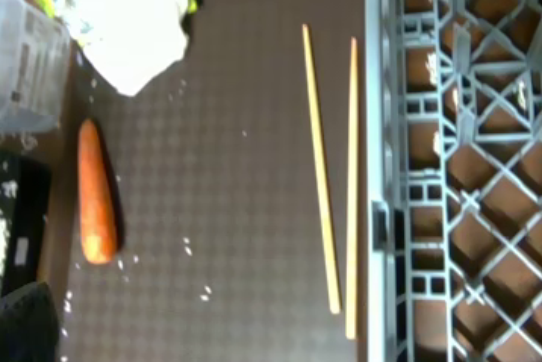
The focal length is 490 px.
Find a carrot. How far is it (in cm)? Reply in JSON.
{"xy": [97, 214], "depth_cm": 43.0}
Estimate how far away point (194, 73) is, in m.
0.455
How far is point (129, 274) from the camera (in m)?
0.432
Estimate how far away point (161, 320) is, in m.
0.416
